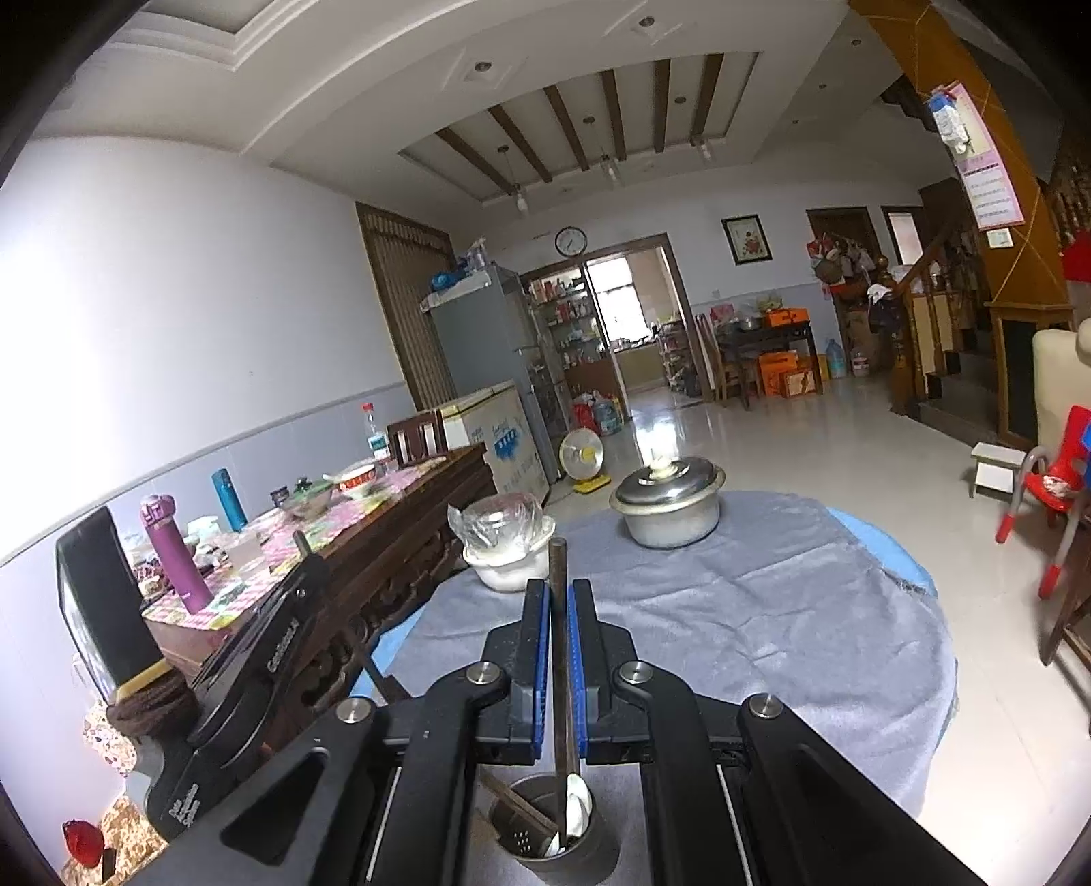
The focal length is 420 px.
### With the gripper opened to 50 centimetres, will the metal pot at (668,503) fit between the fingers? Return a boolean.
true

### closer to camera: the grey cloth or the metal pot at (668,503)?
the grey cloth

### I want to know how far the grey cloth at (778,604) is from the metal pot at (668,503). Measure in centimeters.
approx. 26.1 centimetres

